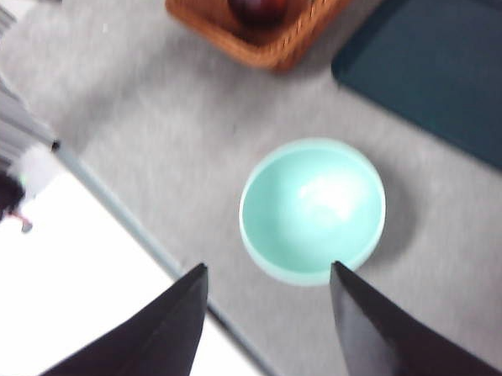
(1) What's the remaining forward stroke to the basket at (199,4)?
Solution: About 41.3 cm.
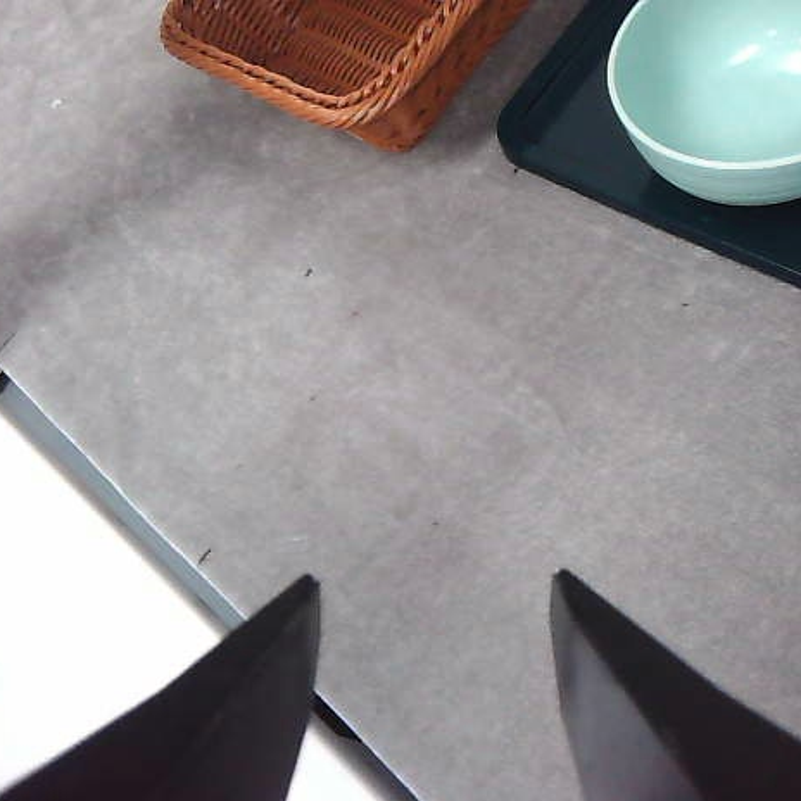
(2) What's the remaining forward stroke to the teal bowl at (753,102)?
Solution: About 27.9 cm.
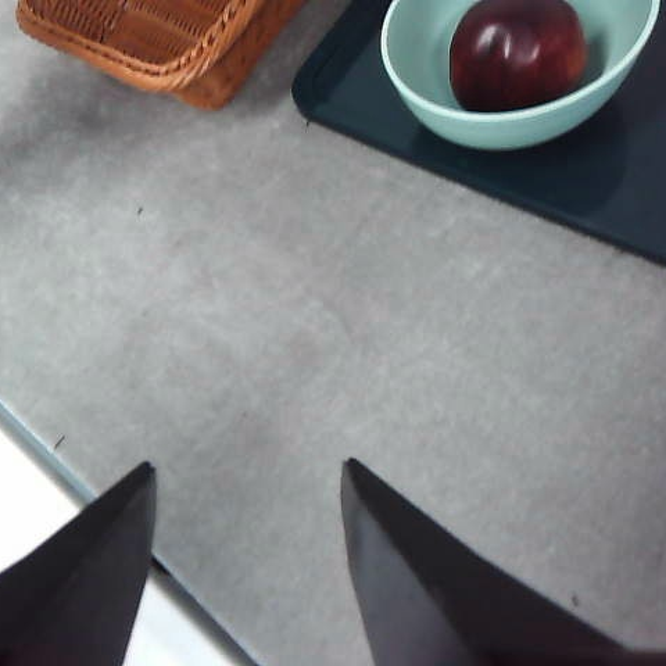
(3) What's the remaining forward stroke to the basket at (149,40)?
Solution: About 40.5 cm.
